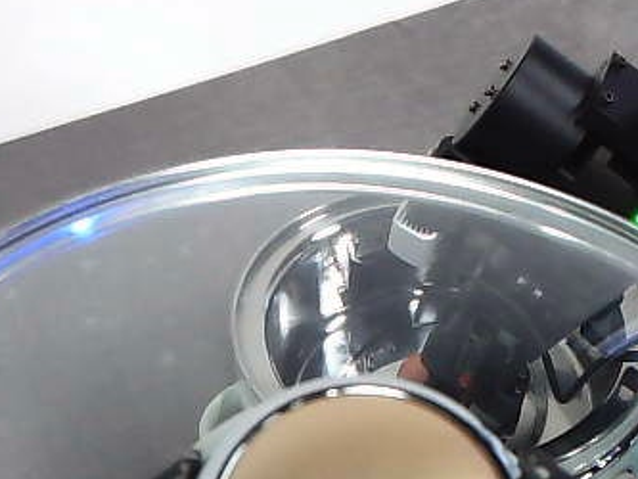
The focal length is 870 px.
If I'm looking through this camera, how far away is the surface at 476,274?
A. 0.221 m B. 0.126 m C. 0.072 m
A
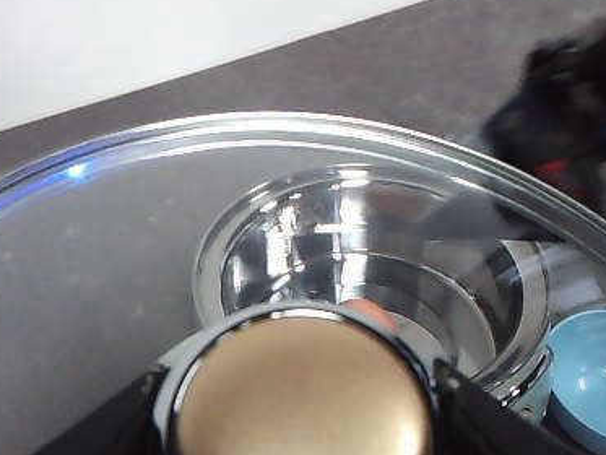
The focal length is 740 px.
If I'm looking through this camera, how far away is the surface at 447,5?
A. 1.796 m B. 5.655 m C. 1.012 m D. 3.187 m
C
